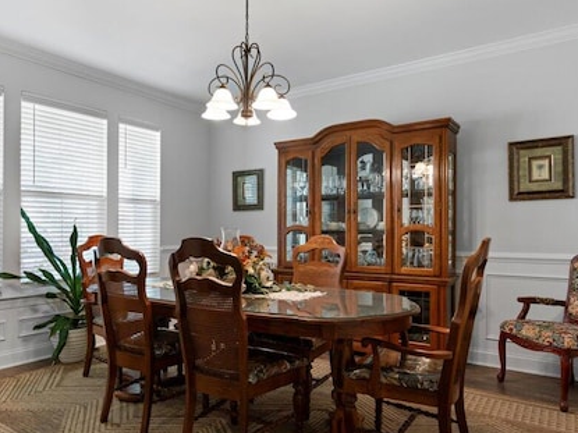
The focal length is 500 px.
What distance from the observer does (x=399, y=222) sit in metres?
4.23

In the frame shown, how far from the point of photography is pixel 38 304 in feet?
13.3

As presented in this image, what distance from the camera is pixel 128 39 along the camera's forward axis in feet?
12.6

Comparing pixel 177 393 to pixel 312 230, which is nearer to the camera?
pixel 177 393

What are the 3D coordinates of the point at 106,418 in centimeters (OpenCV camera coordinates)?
(-105, 116, 278)

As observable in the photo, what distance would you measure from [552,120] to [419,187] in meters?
1.07

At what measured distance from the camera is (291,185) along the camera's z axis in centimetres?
480

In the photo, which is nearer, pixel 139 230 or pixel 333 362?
pixel 333 362

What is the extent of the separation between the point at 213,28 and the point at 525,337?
3.03 metres

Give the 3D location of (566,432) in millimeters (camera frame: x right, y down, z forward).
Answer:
(1510, 1188, 2888)

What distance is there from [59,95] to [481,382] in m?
4.13

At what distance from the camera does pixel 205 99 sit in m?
5.63

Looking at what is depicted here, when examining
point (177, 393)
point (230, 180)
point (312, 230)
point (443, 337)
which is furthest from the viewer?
point (230, 180)

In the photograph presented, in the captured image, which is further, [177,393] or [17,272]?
[17,272]

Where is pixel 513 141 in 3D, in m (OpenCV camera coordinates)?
(1.76, -0.59, 4.19)

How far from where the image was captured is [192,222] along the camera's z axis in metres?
5.71

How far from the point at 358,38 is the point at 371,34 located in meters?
0.11

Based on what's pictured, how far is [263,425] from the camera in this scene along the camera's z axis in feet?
8.07

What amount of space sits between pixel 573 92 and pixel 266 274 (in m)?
2.76

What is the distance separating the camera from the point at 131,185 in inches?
196

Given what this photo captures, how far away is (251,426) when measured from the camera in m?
2.79

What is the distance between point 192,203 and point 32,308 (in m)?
2.19

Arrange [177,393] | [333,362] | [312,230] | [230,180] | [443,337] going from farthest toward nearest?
[230,180] → [312,230] → [443,337] → [177,393] → [333,362]
